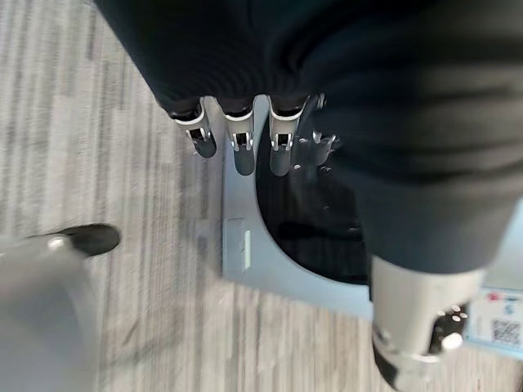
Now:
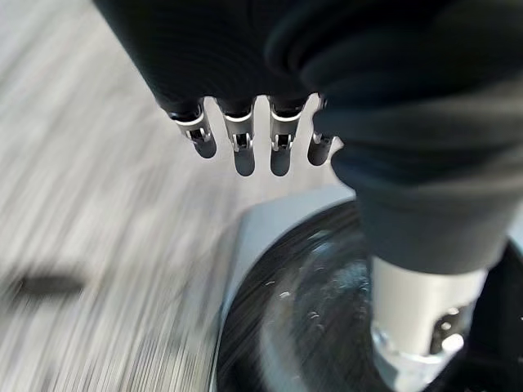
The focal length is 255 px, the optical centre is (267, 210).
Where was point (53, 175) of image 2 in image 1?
[35, 61]
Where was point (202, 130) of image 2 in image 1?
on the gripper
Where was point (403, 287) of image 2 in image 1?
on the gripper
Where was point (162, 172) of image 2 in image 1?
hidden
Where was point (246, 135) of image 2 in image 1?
on the gripper
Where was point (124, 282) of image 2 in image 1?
[131, 167]
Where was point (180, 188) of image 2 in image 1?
hidden
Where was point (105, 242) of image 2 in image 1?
[103, 128]
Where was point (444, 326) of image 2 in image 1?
on the gripper
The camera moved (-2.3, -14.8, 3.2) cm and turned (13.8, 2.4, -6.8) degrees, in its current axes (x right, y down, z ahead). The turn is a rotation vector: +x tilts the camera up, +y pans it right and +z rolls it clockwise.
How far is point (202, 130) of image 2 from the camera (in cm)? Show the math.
Same point in image 1: it moves with the camera, so can't triangulate
Estimated depth ≈ 14.7 cm
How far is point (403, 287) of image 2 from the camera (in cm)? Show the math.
Same point in image 1: it moves with the camera, so can't triangulate
Estimated depth ≈ 7.1 cm
